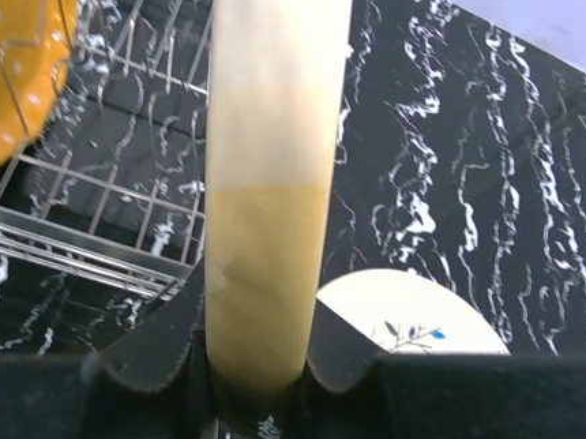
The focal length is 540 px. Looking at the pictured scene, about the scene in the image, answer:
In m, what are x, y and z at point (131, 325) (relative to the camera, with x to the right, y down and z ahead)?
(-0.102, 0.067, 0.333)

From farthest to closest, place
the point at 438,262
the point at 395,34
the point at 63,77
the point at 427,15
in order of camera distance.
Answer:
the point at 427,15 > the point at 395,34 > the point at 438,262 > the point at 63,77

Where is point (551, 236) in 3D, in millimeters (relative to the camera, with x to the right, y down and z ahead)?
(256, 16, 551)

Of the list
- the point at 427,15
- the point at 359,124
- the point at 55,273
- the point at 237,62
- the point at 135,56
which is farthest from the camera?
the point at 427,15

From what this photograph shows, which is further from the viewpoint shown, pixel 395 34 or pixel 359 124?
pixel 395 34

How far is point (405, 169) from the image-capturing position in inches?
19.93

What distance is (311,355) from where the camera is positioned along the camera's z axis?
8.1cm

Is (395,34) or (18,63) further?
(395,34)

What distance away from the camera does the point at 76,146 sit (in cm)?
37.2

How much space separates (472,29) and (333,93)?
2.286ft

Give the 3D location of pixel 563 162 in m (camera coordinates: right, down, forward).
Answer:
(0.305, -0.065, 0.623)

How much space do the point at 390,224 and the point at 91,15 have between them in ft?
1.017

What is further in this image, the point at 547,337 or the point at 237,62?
the point at 547,337

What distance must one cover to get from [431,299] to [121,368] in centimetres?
37.3

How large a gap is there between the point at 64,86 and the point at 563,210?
19.80 inches

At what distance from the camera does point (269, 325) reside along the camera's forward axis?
2.87 inches

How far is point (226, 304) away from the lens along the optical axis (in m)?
0.072

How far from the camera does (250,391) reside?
3.19 inches

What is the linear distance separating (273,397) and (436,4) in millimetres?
688

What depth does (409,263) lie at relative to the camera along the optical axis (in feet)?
1.489

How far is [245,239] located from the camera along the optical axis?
6.6 cm

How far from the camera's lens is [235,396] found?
8.2 cm
